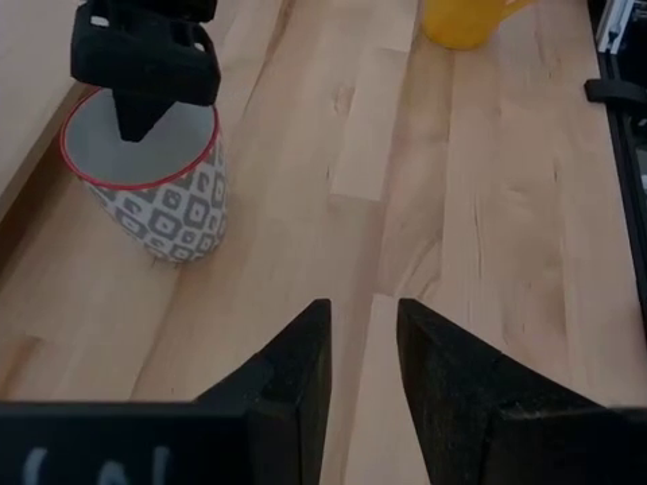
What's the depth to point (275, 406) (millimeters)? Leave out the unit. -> 57
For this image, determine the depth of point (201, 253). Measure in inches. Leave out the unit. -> 12.1
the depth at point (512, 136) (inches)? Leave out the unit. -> 15.4
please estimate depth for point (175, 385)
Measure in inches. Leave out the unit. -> 10.8
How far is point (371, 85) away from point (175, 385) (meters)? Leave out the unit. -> 0.311
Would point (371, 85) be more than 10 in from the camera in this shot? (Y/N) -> Y.
